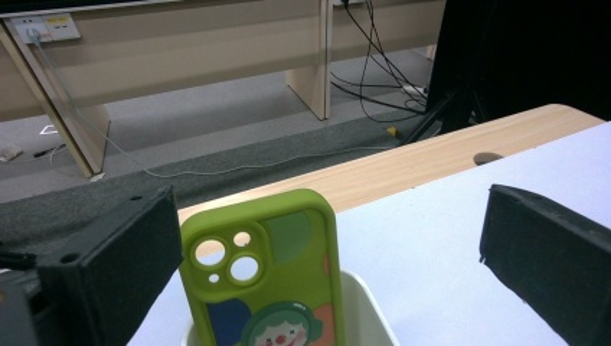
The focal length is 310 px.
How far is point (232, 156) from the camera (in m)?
1.583
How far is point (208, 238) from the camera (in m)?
0.135
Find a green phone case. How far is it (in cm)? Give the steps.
Pixel: (262, 277)
Endpoints: (182, 279), (339, 265)
Size in pixels = √((339 - 182)² + (279 - 265)²) = 158 px
True size ≈ 7.6 cm
Distance from the camera = focal length × true size / size in pixels = 310 × 7.6 / 158 = 14.9 cm
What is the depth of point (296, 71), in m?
1.973
